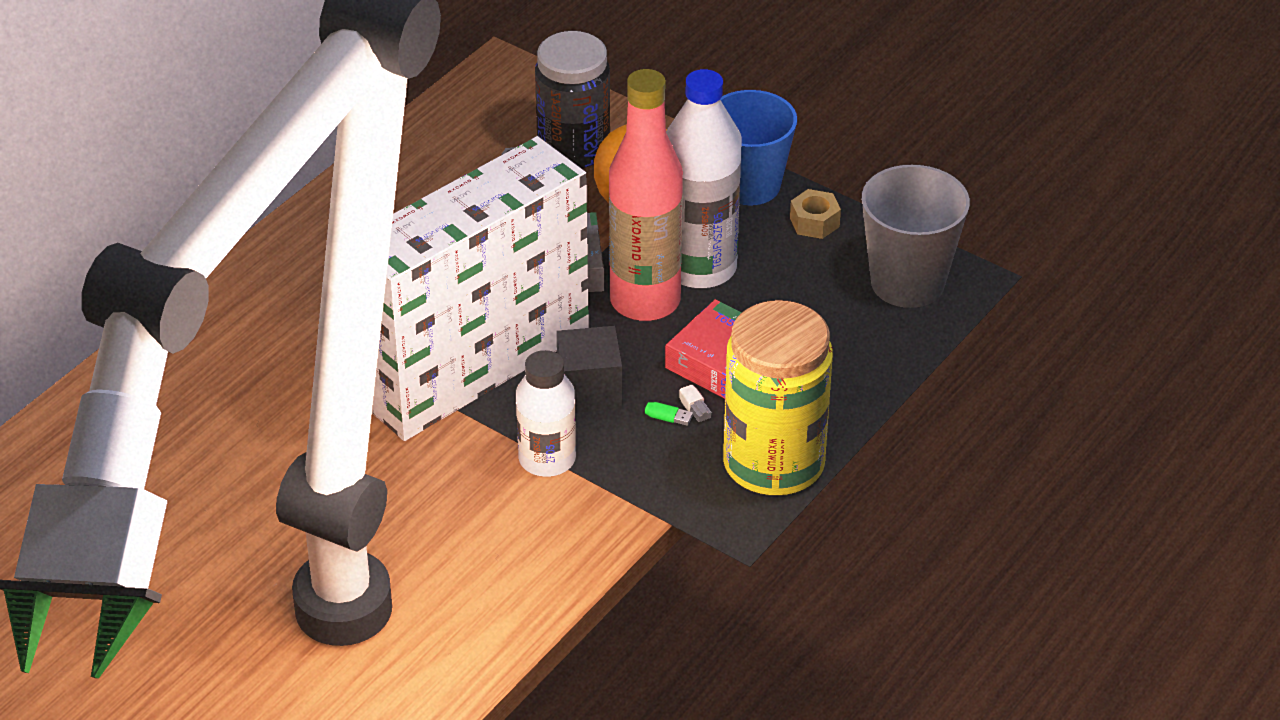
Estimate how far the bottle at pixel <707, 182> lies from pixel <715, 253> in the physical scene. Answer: About 0.08 m
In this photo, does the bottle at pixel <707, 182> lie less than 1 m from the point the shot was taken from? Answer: Nope
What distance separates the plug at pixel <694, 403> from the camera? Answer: About 2.20 m
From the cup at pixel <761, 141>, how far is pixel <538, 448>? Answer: About 0.43 m
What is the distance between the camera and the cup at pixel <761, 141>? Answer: About 2.41 m
